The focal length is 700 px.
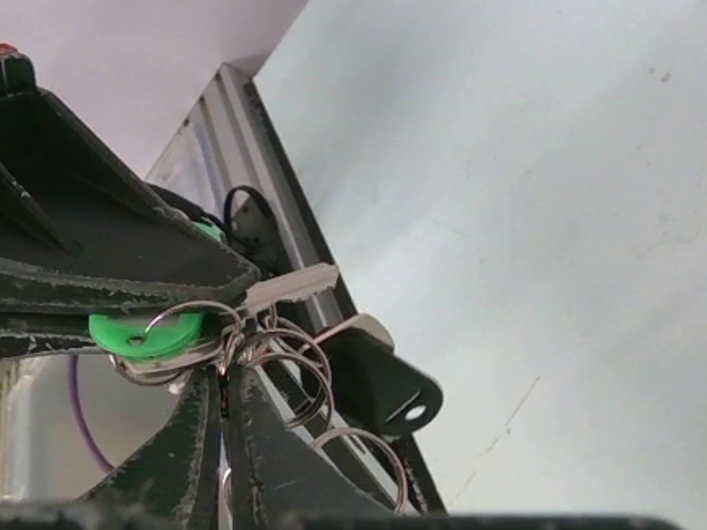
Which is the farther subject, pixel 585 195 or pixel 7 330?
pixel 585 195

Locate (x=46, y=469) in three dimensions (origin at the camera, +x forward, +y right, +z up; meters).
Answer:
(0.728, -0.343, -0.229)

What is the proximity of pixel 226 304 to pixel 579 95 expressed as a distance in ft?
0.930

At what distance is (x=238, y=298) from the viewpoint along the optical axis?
0.137 meters

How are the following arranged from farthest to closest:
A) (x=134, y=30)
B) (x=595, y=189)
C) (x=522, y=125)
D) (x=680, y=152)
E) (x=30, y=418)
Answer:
(x=30, y=418) → (x=134, y=30) → (x=522, y=125) → (x=595, y=189) → (x=680, y=152)

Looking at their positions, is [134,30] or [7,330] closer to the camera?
[7,330]

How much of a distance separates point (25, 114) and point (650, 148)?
0.267 m

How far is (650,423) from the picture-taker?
28.9cm

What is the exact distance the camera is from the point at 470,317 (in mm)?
370

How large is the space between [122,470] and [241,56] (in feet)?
2.166

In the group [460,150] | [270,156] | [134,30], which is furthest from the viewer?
[134,30]

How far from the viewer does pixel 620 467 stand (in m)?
0.290

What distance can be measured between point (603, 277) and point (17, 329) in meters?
0.259

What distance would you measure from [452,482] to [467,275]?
106mm

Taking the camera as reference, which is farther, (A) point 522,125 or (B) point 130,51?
(B) point 130,51

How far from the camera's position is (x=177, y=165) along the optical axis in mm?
696

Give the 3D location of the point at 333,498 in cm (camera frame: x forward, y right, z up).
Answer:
(7.9, -0.2, -2.7)

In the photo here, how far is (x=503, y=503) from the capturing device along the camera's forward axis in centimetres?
32.1

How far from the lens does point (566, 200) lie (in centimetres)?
35.3

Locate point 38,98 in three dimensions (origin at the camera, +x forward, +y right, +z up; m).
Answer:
(0.161, -0.076, 0.041)

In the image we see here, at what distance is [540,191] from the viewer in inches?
14.42

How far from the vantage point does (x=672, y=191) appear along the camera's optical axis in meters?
0.317

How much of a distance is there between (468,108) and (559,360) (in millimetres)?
165
